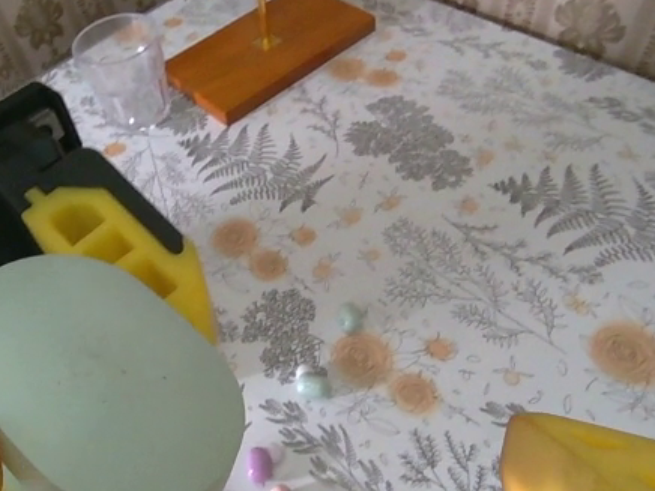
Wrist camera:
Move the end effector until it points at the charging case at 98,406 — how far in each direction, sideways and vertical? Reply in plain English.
2.5 cm to the left and 0.3 cm up to line up with the charging case at 98,406.
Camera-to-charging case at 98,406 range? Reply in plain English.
9.7 cm from the camera.
